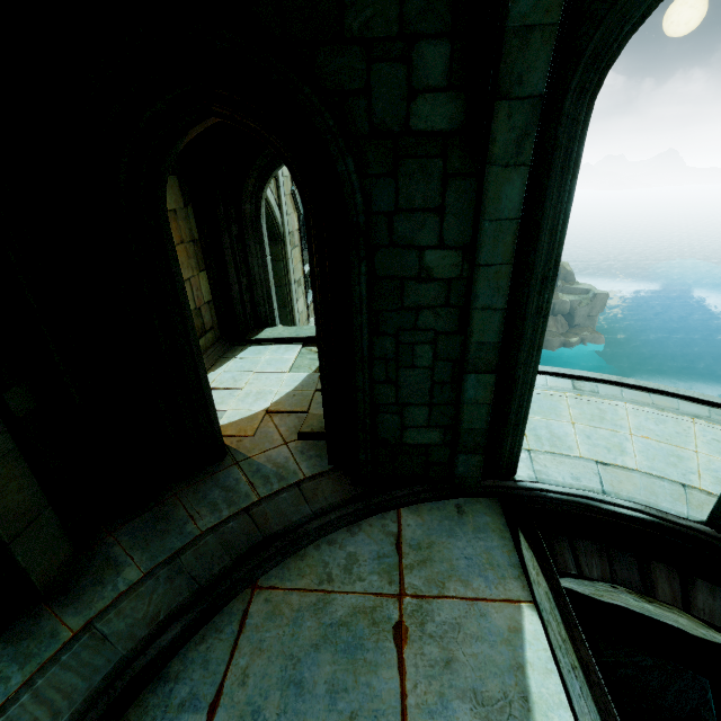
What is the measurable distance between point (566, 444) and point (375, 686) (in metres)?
4.44

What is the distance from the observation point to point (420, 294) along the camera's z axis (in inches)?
153

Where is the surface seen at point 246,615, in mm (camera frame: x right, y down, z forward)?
(-1188, 2650, 3744)

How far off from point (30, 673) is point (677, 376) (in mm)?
63146

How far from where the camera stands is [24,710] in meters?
3.07

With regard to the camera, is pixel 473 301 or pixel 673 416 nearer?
pixel 473 301

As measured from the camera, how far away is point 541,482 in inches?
202

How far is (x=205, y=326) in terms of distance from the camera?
358 inches

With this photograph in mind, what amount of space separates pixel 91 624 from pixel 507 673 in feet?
13.3

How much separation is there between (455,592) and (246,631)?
2.20 meters

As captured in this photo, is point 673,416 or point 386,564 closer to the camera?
point 386,564

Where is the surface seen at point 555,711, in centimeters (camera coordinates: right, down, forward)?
(162, 291, 299)

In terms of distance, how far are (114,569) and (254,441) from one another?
8.19 ft

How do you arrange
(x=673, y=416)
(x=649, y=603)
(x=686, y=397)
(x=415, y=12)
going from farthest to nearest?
(x=686, y=397) → (x=673, y=416) → (x=649, y=603) → (x=415, y=12)

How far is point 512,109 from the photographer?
9.77ft

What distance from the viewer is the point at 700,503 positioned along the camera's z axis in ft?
15.5

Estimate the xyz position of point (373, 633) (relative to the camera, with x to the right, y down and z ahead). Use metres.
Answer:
(0.13, 2.69, 3.55)

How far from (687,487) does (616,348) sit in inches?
2721

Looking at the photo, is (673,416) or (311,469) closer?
(311,469)

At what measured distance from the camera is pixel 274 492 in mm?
5145

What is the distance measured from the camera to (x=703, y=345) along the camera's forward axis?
60.2 meters

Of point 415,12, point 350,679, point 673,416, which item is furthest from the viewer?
point 673,416

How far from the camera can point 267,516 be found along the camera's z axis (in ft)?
15.7
